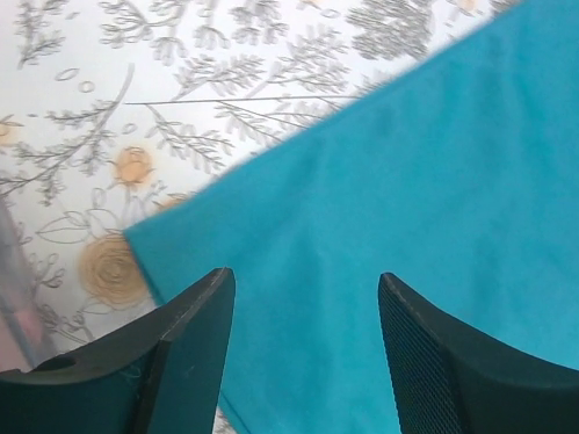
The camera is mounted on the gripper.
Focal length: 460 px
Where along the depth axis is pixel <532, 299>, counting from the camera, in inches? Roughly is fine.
11 in
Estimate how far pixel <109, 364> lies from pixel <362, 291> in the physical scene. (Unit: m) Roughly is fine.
0.21 m
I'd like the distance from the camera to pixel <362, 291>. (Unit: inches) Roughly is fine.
11 in
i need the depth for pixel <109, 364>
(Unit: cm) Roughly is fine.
7 cm
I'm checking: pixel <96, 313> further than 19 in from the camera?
no
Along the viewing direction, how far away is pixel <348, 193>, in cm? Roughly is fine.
27 cm
